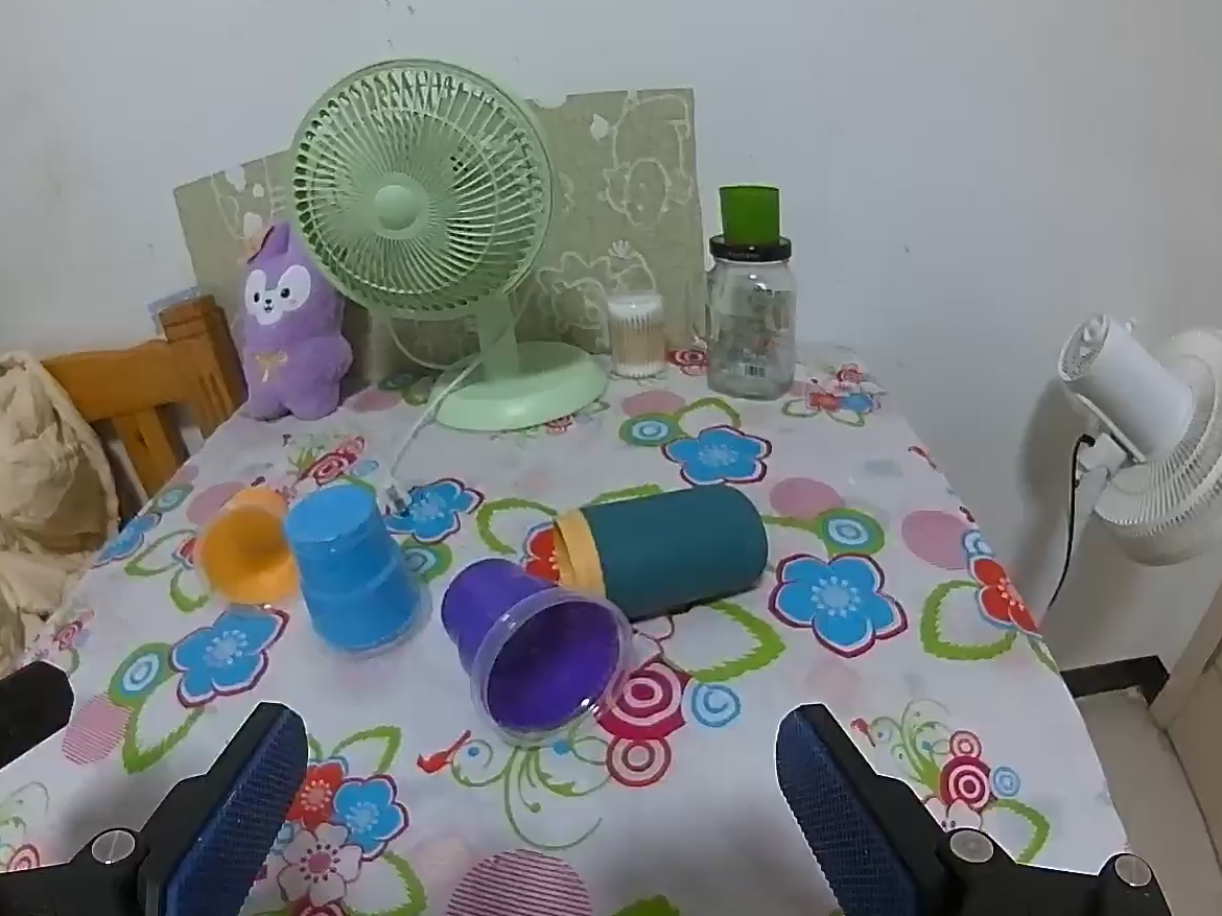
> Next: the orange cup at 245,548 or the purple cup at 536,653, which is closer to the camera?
Looking at the orange cup at 245,548 and the purple cup at 536,653, what sits nearer the lens is the purple cup.
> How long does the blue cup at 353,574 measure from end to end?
The longest measurement of the blue cup at 353,574 is around 3.8 in.
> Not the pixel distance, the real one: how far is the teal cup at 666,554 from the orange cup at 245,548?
From the teal cup at 666,554 to the orange cup at 245,548 it is 11.5 in.
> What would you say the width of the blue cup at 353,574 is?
The span of the blue cup at 353,574 from edge to edge is 2.4 in.
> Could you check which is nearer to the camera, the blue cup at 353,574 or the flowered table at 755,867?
Between the blue cup at 353,574 and the flowered table at 755,867, the one closer to the camera is the flowered table.
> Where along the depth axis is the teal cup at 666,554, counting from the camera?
The distance from the camera to the teal cup at 666,554 is 12.8 in.
